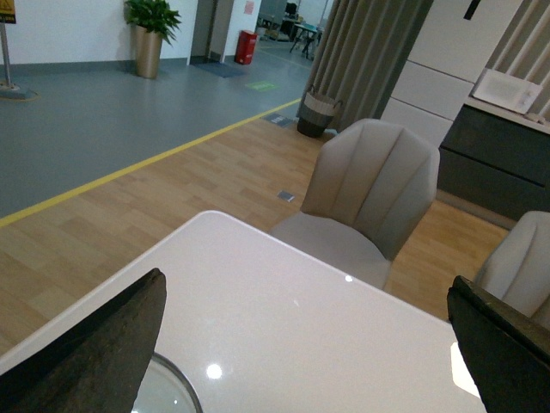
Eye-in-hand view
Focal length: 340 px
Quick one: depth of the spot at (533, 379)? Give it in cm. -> 7.1 centimeters.
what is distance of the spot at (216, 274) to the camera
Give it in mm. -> 638 millimeters.
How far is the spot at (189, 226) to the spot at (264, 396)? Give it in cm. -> 38.3 centimeters.
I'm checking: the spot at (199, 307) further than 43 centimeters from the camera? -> Yep.
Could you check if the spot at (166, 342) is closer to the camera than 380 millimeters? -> Nope.
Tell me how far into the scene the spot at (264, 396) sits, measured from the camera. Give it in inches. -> 18.5 inches.
